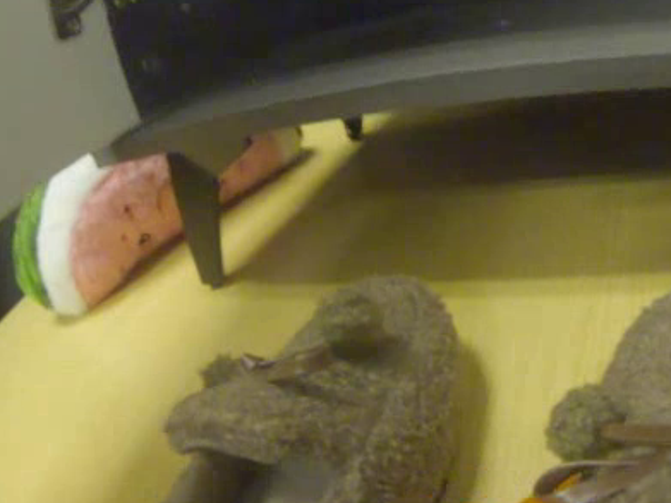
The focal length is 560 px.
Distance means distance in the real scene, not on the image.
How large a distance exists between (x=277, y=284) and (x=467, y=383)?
0.532 ft

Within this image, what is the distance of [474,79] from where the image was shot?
191 mm

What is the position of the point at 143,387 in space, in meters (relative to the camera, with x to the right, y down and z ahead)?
(-0.125, 0.086, 0.314)

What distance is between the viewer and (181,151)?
282mm

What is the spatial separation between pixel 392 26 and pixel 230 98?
149 mm

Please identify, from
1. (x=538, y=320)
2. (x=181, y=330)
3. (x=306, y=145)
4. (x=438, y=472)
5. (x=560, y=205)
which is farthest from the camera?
(x=306, y=145)

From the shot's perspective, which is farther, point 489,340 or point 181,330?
point 181,330

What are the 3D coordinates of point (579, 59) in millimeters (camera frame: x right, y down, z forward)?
(80, -78, 169)

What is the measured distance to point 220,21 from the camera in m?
0.38

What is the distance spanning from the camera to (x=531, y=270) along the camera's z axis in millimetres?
264

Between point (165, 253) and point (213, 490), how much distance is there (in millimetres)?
318

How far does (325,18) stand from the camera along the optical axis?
0.49 metres

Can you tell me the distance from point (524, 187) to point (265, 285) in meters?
0.18

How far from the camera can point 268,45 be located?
0.43 m

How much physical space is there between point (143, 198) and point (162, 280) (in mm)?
69

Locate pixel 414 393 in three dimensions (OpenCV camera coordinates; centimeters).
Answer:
(2.1, 4.8, 16.0)

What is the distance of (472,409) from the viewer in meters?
0.20

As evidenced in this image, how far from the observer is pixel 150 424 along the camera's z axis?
28.2 centimetres

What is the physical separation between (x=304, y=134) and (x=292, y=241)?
255 millimetres

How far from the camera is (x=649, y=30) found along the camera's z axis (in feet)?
0.61

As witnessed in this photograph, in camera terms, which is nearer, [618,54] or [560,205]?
[618,54]

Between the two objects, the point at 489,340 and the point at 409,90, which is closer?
the point at 409,90

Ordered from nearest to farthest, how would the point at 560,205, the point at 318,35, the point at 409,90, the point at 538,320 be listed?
the point at 409,90, the point at 538,320, the point at 560,205, the point at 318,35
